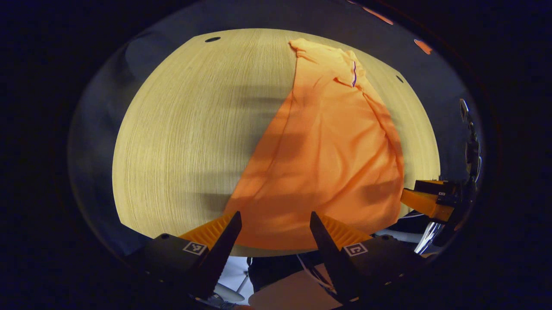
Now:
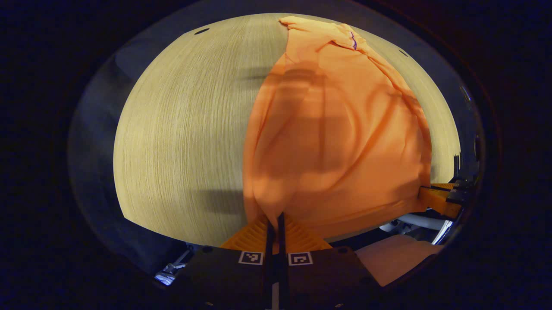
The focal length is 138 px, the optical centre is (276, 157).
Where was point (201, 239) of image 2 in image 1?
hidden
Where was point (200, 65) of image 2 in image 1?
[211, 88]
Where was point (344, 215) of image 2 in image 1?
hidden
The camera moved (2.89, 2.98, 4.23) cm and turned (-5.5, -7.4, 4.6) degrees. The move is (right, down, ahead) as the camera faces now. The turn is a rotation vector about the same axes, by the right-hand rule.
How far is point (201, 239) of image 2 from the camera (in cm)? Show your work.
Match in image 1: hidden, so can't triangulate
Estimated depth ≈ 13.3 cm
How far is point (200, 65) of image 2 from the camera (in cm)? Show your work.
Match in image 1: (211, 88)
Lens distortion: too large to triangulate
Estimated depth ≈ 16.3 cm
